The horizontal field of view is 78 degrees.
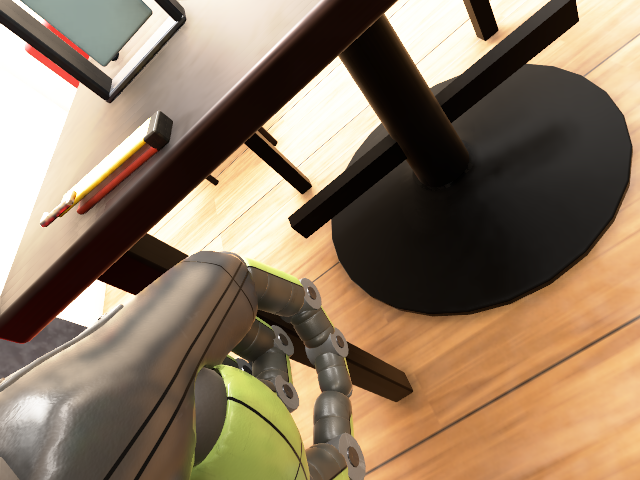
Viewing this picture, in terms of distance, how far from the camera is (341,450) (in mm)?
140

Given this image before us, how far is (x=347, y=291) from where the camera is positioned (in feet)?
3.556

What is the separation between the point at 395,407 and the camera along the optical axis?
2.803 feet

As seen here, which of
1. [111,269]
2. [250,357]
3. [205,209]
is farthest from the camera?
[205,209]

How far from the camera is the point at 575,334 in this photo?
722 mm

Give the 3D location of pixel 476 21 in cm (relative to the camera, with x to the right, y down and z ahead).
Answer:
(47.0, -65.6, 118.1)

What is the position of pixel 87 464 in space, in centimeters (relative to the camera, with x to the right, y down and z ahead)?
(-3.7, 3.6, 6.3)

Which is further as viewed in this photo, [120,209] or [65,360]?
[120,209]

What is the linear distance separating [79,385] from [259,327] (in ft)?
0.329

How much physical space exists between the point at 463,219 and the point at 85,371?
932 mm

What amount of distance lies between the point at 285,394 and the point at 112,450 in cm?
9.1

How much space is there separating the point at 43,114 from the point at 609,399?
313.3 cm

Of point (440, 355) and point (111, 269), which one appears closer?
point (111, 269)

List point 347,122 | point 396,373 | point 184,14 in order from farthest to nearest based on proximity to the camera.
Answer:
point 347,122, point 396,373, point 184,14

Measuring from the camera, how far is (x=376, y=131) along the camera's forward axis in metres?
1.299

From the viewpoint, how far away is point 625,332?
68.0cm

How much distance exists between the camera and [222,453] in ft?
0.289

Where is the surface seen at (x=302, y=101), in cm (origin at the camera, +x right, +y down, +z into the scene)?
(-7.7, -61.1, 173.5)

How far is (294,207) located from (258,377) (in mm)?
1261

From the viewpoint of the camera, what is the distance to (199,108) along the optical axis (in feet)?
0.934

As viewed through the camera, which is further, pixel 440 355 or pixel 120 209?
pixel 440 355

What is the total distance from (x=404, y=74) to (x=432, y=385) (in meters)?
0.633

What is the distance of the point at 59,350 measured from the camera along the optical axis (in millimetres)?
83
